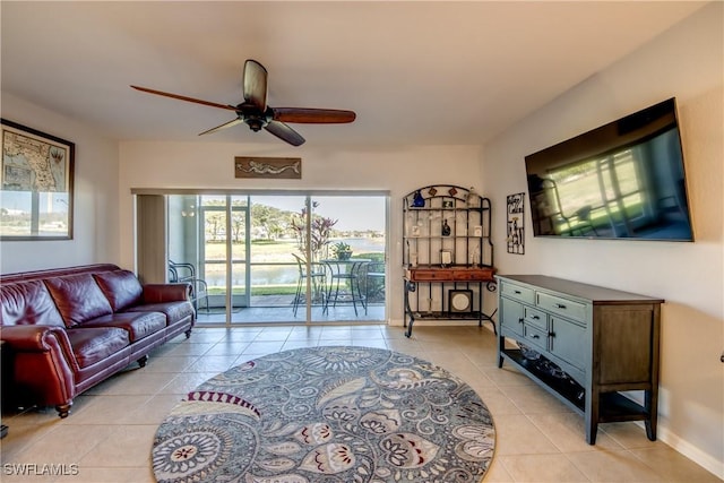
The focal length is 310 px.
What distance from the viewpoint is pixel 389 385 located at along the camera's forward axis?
9.20 feet

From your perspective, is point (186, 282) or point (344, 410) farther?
point (186, 282)

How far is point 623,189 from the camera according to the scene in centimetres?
219

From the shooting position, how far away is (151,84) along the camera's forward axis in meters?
2.75

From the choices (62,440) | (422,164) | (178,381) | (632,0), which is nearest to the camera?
(632,0)

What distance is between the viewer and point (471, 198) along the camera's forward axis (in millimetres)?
4598

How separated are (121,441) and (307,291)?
2.87 meters

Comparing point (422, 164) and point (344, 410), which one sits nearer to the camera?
point (344, 410)

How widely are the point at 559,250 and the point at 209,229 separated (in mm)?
4584

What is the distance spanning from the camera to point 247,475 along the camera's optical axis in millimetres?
1775

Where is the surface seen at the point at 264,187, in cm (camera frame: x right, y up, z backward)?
(-144, 80, -459)

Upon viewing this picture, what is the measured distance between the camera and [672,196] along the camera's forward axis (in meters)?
1.89

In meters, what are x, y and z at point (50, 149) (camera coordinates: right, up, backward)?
(-3.40, 1.00, -3.42)

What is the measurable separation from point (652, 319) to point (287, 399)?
2667mm

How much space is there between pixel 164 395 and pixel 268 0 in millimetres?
3033

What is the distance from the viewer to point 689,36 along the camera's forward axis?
75.0 inches

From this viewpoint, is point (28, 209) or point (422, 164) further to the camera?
point (422, 164)

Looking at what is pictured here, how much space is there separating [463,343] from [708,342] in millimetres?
2348

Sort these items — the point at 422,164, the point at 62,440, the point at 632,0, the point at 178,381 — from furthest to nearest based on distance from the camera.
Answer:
the point at 422,164 > the point at 178,381 > the point at 62,440 > the point at 632,0

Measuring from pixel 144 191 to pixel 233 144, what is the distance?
4.74ft

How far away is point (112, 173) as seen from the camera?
4.35 meters

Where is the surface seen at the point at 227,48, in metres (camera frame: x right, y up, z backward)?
(-0.95, 1.37, -2.22)

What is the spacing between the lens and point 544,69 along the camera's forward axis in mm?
2502
